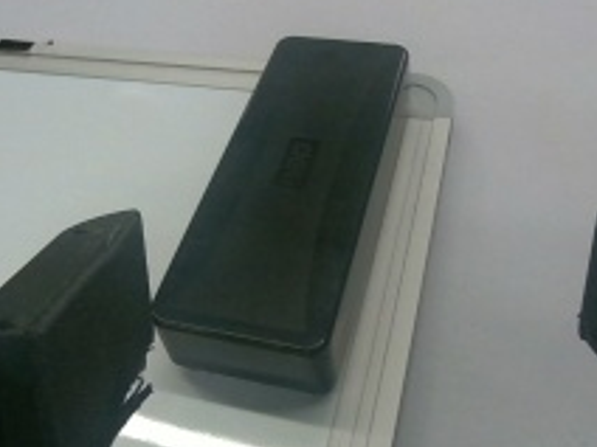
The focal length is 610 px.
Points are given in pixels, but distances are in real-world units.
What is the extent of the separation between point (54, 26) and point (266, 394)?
0.747 feet

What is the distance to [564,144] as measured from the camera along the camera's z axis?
231 mm

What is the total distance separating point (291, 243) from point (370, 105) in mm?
60

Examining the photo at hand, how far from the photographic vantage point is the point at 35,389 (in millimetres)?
70

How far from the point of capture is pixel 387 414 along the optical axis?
0.535 ft

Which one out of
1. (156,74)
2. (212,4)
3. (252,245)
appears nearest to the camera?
(252,245)

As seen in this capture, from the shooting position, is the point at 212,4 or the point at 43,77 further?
the point at 212,4

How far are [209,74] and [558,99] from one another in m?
0.145

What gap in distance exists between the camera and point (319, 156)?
18.8 cm

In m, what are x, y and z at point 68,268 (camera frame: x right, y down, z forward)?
(-0.030, 0.006, 0.082)

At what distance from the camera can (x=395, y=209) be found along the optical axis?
0.210 meters

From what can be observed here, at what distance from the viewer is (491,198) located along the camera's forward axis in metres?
0.217

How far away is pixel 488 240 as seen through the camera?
20.5 cm

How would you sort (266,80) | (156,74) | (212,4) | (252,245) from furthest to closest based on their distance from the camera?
(212,4) → (156,74) → (266,80) → (252,245)

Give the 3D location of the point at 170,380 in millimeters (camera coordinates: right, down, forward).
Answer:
(-38, 47, 180)

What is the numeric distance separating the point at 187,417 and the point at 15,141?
0.478 feet

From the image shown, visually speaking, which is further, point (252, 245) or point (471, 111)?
point (471, 111)

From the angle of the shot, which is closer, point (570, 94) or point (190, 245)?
point (190, 245)

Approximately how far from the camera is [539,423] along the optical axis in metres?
0.165

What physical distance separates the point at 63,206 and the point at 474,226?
0.149 m

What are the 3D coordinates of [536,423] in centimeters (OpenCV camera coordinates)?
(6.6, 5.6, 16.5)

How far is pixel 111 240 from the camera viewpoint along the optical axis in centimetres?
8.9

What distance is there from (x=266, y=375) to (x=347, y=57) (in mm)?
116
